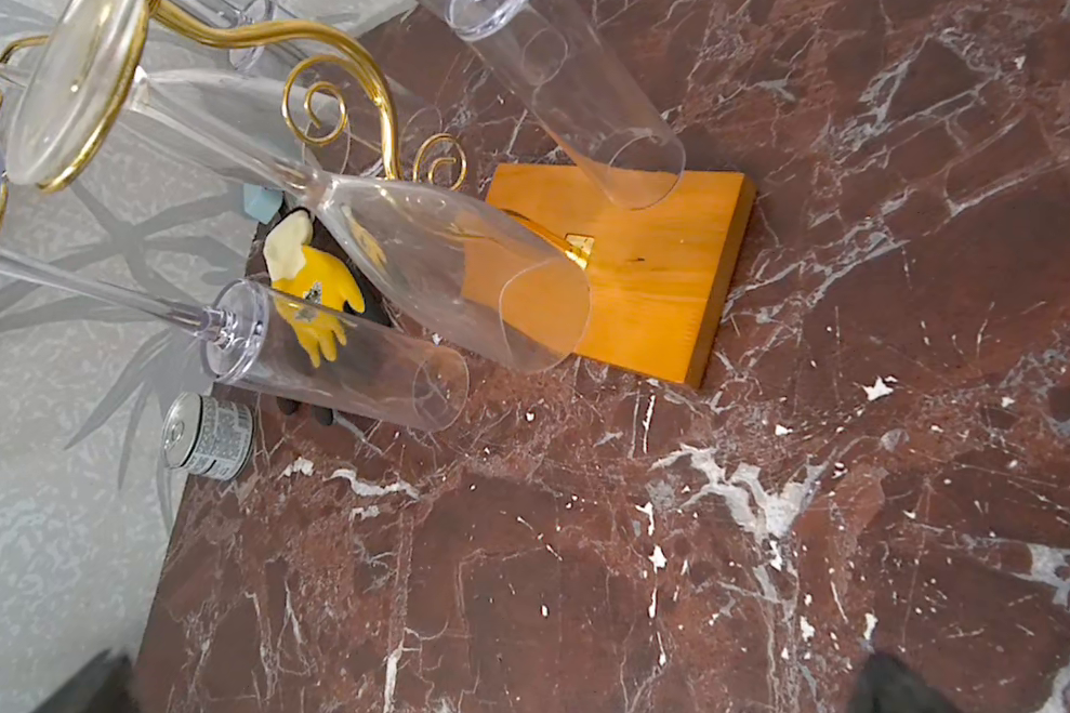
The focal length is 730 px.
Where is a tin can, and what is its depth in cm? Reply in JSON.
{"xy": [203, 425], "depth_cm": 70.3}
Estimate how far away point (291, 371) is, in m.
0.327
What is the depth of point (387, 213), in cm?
26.3
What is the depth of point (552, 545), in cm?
45.5
